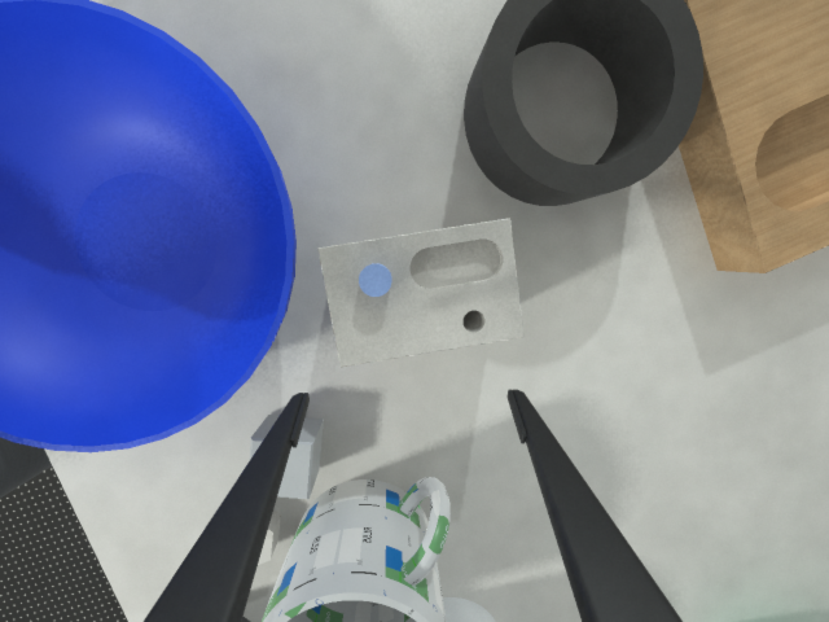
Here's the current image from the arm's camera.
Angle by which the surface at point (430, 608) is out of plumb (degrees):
1 deg
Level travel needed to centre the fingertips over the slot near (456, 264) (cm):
5.2 cm
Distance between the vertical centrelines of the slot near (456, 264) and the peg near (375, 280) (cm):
3.7 cm
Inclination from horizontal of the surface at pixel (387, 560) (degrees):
89 deg
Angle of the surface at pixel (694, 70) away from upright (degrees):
90 deg
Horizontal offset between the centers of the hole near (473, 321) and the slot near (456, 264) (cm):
2.7 cm
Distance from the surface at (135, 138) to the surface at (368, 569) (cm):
24.8 cm
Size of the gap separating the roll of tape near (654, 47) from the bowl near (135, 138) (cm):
9.6 cm
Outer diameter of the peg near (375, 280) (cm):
1.4 cm
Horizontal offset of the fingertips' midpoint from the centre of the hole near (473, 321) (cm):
3.7 cm
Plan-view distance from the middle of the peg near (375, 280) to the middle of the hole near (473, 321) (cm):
4.8 cm
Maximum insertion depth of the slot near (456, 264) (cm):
0.5 cm
